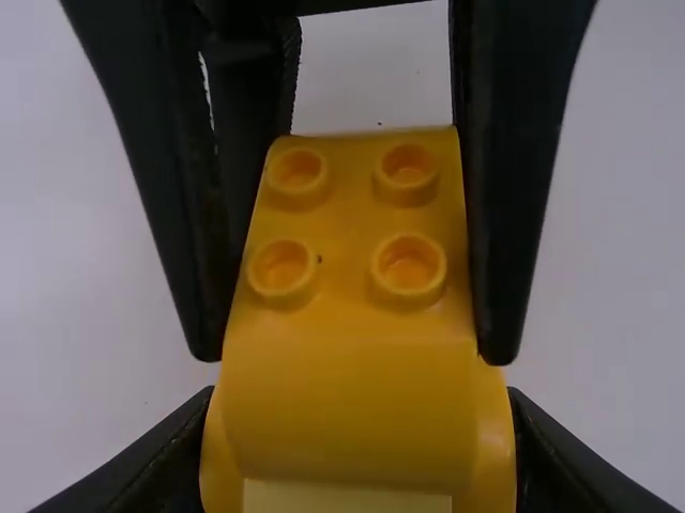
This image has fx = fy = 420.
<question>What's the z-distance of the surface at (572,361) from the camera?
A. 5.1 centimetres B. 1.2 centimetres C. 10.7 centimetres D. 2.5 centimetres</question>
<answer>C</answer>
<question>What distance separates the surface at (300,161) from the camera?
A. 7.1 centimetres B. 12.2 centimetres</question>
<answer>A</answer>
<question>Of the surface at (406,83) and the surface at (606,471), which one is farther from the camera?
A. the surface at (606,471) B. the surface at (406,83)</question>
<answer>B</answer>
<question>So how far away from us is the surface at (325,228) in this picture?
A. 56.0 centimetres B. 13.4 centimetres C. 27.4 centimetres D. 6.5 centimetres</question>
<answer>D</answer>
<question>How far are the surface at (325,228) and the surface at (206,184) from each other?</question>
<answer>1.9 centimetres</answer>
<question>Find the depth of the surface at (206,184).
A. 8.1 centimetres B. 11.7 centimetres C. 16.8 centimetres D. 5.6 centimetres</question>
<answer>D</answer>
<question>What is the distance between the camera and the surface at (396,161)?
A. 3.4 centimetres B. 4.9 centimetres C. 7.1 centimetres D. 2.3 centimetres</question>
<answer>C</answer>
